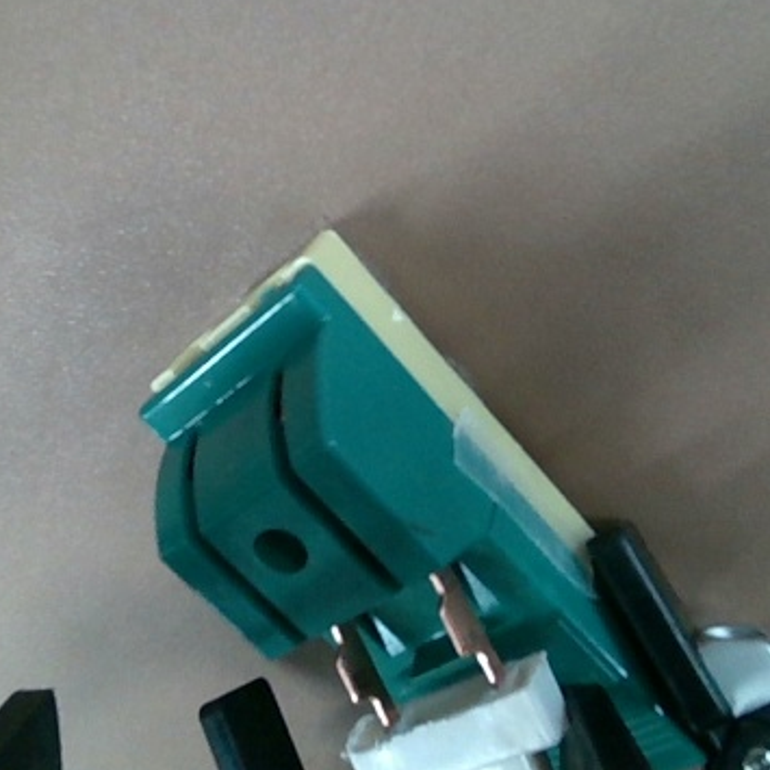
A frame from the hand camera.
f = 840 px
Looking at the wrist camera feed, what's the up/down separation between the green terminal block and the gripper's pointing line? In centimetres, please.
5.3 centimeters up.
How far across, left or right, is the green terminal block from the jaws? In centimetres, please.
0.7 centimeters right.
